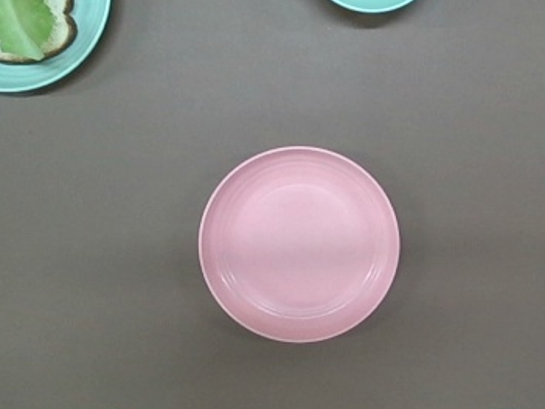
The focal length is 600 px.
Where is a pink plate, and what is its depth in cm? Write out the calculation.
Location: (300, 244)
Edges: (229, 314), (369, 174)
Apparent size = sqrt((369 - 229)^2 + (314 - 174)^2) = 198 px
Actual size ≈ 19.9 cm
Distance = focal length * actual size / apparent size = 600 * 19.9 / 198 = 60.3 cm
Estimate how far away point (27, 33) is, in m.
0.54
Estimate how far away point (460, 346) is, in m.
0.65
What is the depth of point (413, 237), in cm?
62.9
